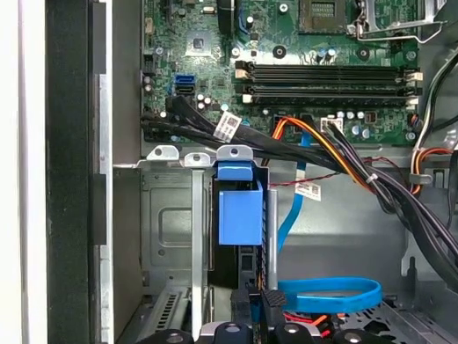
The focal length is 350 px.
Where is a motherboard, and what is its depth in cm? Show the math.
Location: (250, 37)
Endpoints: (143, 51), (417, 51)
Size in pixels = 417 - 143 = 274 px
Real size ≈ 24.4 cm
Distance = focal length * real size / size in pixels = 350 * 24.4 / 274 = 31.2 cm
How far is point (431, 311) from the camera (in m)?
0.295
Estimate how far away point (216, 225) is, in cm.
17.2
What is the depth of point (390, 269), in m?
0.331
